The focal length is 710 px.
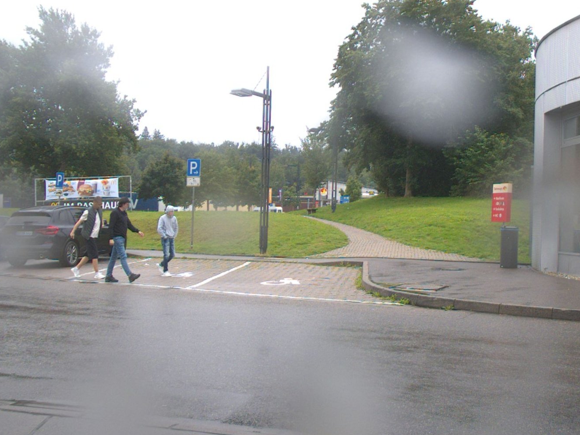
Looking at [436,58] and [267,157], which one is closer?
[267,157]

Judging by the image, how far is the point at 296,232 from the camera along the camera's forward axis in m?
26.5

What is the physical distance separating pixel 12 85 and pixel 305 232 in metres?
35.5

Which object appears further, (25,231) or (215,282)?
(25,231)

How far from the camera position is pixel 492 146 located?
40938mm

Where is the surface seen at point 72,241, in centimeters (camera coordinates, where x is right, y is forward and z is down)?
(-603, 2005, 64)

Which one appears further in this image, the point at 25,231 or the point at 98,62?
the point at 98,62

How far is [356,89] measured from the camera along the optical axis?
42.4 m

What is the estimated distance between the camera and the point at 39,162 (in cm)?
6107

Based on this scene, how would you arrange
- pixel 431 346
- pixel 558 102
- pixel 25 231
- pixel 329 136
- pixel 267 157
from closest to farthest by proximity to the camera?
pixel 431 346
pixel 558 102
pixel 25 231
pixel 267 157
pixel 329 136

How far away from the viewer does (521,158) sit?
133 ft

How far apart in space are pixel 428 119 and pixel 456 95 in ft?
11.5

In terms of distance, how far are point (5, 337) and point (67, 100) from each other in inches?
1799

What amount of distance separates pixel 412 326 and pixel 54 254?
43.3ft

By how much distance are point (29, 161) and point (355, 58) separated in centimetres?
3254

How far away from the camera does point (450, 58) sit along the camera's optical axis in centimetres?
4066

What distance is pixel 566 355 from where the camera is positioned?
7.60 m

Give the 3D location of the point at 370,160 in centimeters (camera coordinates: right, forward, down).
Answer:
(633, 5551, -432)

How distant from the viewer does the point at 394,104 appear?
45.0 metres

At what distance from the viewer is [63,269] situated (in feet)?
64.3

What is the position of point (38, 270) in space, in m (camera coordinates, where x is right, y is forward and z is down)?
(-6.92, 19.91, 1.37)

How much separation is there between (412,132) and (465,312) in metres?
36.4

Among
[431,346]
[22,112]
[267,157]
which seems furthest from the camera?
[22,112]
